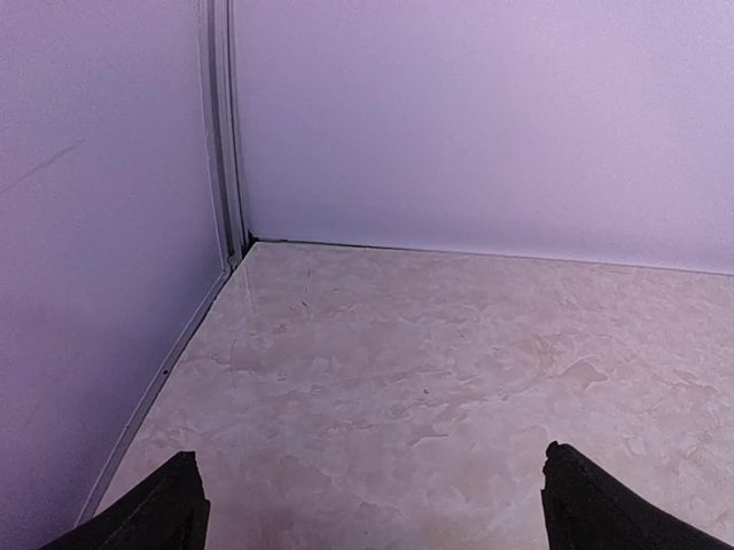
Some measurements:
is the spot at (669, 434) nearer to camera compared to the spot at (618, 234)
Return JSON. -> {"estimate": true}
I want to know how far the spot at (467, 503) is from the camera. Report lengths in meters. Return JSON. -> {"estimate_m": 0.204}
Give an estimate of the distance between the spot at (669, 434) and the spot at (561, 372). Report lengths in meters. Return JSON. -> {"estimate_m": 0.105}
